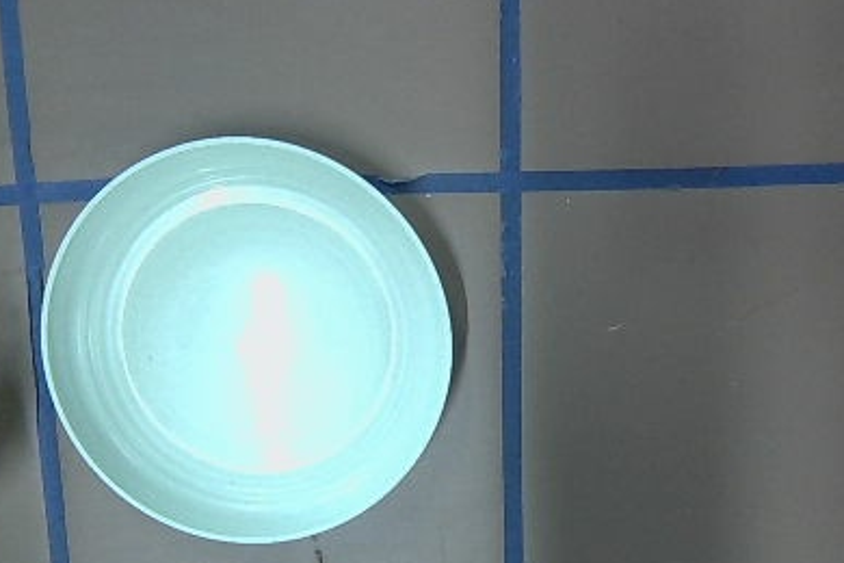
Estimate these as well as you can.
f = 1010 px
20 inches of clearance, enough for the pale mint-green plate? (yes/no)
Yes.
